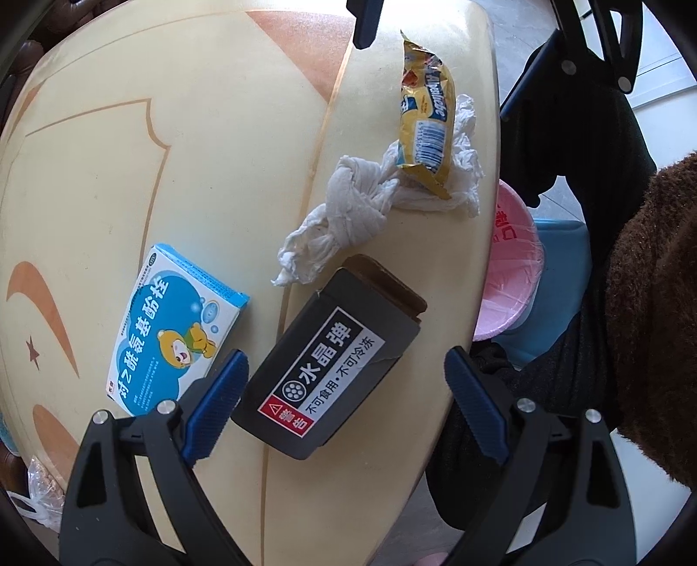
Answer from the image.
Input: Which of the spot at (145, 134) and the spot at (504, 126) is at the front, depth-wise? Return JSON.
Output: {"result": "spot at (145, 134)"}
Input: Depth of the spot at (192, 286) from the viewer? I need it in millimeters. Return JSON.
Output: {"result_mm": 118}
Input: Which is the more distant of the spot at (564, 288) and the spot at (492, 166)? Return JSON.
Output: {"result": "spot at (564, 288)"}
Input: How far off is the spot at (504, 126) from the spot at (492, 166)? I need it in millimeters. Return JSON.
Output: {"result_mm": 384}
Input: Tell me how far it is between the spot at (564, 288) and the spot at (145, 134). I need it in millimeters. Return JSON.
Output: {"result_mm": 620}
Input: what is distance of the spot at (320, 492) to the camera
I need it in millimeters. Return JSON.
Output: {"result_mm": 155}
